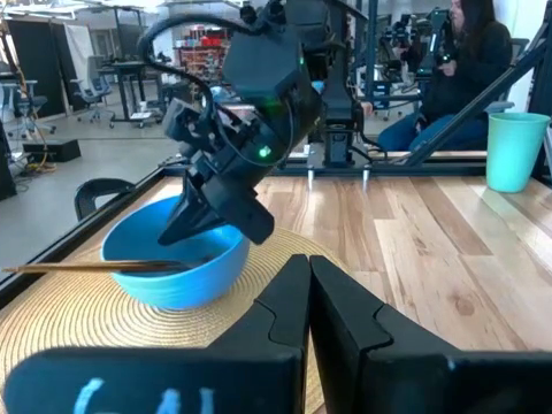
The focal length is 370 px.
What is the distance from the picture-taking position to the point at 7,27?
405.9 cm

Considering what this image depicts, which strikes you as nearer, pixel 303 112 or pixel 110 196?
pixel 303 112

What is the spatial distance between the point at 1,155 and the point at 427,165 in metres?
3.949

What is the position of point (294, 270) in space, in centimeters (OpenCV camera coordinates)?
(0.5, 1.6, 9.2)

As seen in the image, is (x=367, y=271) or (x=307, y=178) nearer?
(x=367, y=271)

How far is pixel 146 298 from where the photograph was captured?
34.1 centimetres

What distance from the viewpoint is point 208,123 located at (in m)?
0.326

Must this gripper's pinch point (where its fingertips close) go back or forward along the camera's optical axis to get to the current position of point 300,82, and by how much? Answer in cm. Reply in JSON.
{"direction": "forward", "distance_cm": 19.3}

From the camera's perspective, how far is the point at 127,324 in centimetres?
36.9

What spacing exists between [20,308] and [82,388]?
0.454m

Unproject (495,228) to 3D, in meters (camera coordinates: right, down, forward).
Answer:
(0.321, 0.031, 0.539)

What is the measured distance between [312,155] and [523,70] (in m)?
0.432

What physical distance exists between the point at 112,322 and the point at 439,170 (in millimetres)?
668

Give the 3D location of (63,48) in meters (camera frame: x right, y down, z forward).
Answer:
(-2.668, -1.989, 4.691)

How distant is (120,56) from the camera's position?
498.6 cm

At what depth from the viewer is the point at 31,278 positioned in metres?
0.448

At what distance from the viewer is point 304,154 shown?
876 millimetres

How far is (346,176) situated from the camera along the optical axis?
776mm

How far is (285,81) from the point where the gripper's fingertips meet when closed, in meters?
0.210

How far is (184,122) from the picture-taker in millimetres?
323

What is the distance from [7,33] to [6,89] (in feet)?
1.967

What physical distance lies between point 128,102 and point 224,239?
5.626 meters

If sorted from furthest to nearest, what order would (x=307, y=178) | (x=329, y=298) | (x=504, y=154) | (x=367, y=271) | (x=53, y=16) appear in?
(x=53, y=16) → (x=307, y=178) → (x=504, y=154) → (x=367, y=271) → (x=329, y=298)

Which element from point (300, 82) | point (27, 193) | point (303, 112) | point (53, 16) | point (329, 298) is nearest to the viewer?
point (329, 298)

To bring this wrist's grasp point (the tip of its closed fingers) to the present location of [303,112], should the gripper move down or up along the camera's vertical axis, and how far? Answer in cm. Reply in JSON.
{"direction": "up", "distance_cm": 10.5}

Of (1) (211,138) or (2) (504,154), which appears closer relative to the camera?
(1) (211,138)

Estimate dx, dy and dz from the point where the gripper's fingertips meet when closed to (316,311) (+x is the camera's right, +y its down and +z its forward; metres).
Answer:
(-0.002, 0.004, -0.022)
